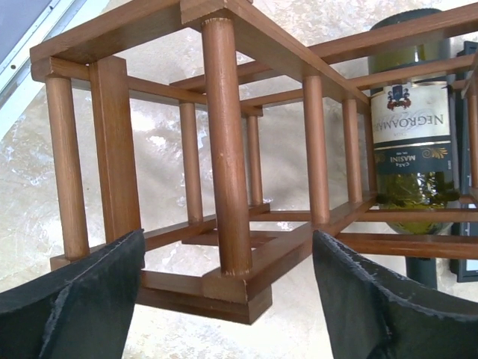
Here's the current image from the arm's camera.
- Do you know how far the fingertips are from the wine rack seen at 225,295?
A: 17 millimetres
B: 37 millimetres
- B
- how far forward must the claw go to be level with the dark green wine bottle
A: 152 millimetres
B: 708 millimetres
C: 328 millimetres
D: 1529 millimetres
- A
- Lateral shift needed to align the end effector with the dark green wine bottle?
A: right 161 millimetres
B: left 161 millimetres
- A
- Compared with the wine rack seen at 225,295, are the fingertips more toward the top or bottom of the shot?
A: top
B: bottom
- A
